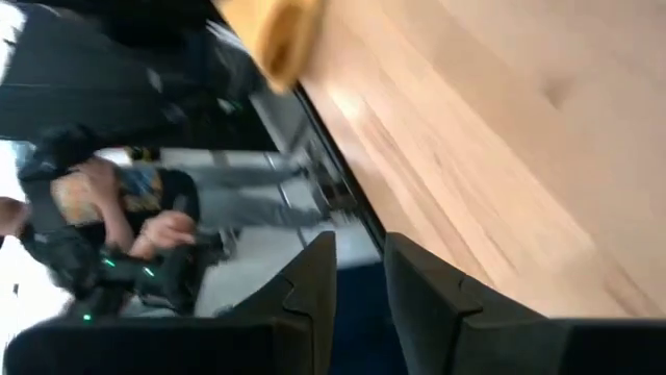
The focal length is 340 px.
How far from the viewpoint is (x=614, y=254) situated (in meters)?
0.234

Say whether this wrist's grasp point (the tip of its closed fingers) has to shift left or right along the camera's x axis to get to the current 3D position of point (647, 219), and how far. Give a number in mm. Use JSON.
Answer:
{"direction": "right", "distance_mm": 194}

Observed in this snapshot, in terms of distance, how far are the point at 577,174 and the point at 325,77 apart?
0.381 meters

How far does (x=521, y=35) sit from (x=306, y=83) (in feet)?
1.228

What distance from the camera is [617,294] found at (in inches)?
9.21

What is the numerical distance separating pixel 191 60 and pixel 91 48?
66.2 centimetres

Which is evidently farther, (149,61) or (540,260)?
(149,61)

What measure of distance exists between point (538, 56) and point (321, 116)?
0.343 meters

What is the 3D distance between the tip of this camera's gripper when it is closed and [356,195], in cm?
36.3

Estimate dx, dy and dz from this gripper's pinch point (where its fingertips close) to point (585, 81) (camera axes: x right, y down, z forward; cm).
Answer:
(16.9, -9.5, 12.9)

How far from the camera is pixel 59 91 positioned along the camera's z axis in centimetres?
211.0

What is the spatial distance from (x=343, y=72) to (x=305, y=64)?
0.402 feet

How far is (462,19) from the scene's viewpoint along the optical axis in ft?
1.039

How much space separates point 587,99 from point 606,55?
29 millimetres

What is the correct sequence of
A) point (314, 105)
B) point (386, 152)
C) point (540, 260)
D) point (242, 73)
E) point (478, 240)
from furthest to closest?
point (242, 73) > point (314, 105) > point (386, 152) > point (478, 240) > point (540, 260)

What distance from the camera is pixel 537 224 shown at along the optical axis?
10.86 inches

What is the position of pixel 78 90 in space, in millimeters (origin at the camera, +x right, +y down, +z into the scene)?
(-1644, -640, 2169)

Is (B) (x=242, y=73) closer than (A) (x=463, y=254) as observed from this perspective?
No

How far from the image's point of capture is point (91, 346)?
1.33 inches

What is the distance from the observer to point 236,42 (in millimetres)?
654

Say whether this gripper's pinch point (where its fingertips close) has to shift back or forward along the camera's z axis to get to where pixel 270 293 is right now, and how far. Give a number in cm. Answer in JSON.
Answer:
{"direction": "back", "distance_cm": 4.4}

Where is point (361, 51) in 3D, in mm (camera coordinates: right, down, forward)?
(39, -182, 448)

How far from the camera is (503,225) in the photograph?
302 mm

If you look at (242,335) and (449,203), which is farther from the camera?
(449,203)

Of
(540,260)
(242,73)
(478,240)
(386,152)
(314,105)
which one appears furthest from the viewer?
(242,73)

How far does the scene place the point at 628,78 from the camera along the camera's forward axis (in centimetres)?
21.9

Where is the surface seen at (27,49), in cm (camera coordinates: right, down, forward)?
(-193.0, -88.2, 212.5)
